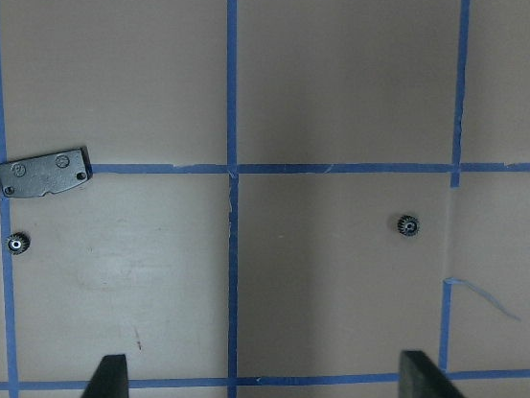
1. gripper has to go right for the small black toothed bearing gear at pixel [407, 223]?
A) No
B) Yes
B
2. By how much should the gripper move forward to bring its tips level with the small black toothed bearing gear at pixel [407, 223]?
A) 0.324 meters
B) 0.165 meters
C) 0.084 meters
A
